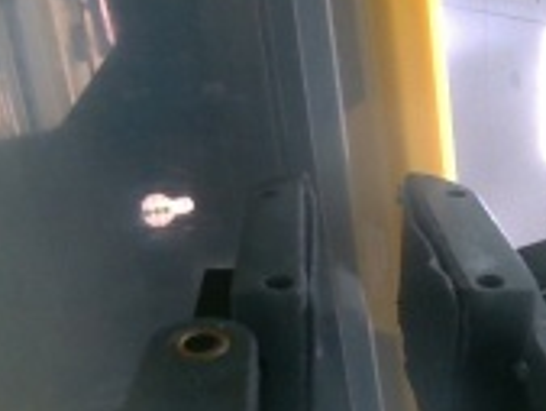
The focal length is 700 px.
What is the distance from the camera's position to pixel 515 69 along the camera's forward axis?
220.8cm

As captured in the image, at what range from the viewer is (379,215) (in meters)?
0.098

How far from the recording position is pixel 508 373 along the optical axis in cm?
7.5

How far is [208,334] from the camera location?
0.073m

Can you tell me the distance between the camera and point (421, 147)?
0.305 feet

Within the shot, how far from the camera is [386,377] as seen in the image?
0.340ft

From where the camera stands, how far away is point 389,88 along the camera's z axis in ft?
0.298
